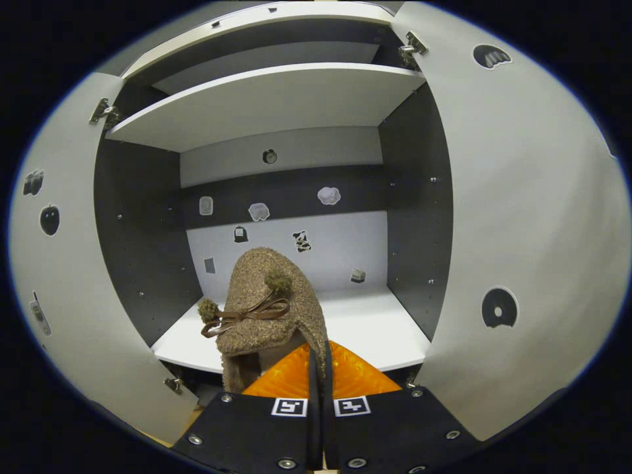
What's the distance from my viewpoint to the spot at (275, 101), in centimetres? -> It's roughly 29.4 centimetres from the lens.
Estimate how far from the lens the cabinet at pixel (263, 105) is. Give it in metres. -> That's 0.304 metres.
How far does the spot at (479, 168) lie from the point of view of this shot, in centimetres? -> Roughly 13.7 centimetres from the viewpoint.
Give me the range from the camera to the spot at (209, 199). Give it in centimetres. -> I'd estimate 47.8 centimetres.
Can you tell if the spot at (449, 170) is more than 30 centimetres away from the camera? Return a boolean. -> False
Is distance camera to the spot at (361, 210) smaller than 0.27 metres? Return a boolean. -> False
